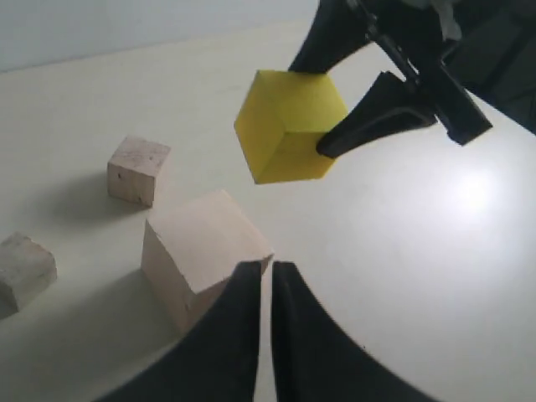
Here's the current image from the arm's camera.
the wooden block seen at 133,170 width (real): 5 cm.
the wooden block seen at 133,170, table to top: 5 cm.
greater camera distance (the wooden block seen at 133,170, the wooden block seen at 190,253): The wooden block seen at 133,170.
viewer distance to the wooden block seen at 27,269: 33 cm.
